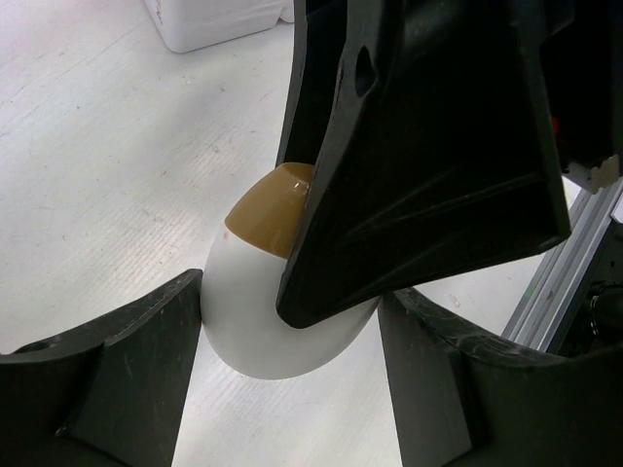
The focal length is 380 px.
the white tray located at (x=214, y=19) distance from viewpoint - 25.4 cm
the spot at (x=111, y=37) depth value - 26.2 cm
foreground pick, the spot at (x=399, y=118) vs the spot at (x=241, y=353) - The spot at (x=399, y=118)
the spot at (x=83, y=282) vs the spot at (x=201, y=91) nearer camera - The spot at (x=83, y=282)
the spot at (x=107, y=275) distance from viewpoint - 24.3 cm
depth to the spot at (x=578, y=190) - 39.7 cm
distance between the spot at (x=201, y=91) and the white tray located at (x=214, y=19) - 4.9 cm
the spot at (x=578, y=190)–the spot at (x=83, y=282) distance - 46.3 cm
